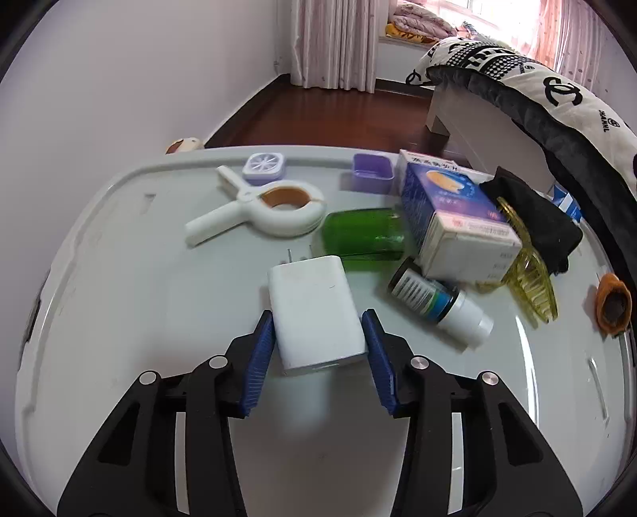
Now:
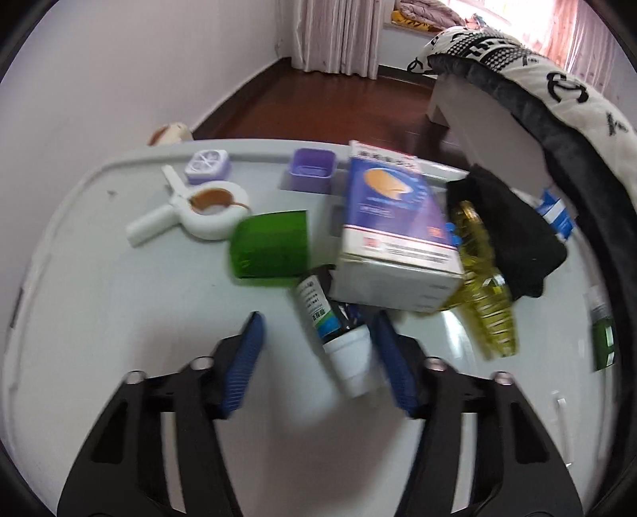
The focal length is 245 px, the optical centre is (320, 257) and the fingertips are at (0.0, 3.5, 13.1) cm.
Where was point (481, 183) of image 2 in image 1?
[510, 181]
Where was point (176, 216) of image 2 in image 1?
[245, 214]
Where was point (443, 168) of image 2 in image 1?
[471, 171]
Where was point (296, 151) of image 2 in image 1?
[353, 156]
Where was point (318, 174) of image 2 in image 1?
[378, 176]
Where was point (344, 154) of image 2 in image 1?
[395, 161]
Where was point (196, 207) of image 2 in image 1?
[268, 204]
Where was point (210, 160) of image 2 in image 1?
[269, 162]
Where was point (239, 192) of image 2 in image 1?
[313, 190]
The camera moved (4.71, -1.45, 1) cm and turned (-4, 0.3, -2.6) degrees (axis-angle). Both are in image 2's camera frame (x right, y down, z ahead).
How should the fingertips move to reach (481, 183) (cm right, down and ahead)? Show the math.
Same point in image 1: (510, 181)
Lens distortion: too large to triangulate
Depth: about 14.2 cm
Right of the camera: about 11.6 cm
Down from the camera: about -5.3 cm
Offset = (right, down, depth) - fingertips = (11.6, -5.3, 14.2) - (0.0, 3.5, 13.1) = (11.6, -8.8, 1.1) cm
Is that point where the fingertips would close? no
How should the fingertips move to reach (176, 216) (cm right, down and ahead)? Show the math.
Same point in image 1: (245, 214)
Lens distortion: too large to triangulate
Depth: about 13.9 cm
Right of the camera: about -9.4 cm
Down from the camera: about -2.7 cm
Offset = (right, down, depth) - fingertips = (-9.4, -2.7, 13.9) - (0.0, 3.5, 13.1) = (-9.4, -6.2, 0.8) cm
Is that point where the fingertips would close? no
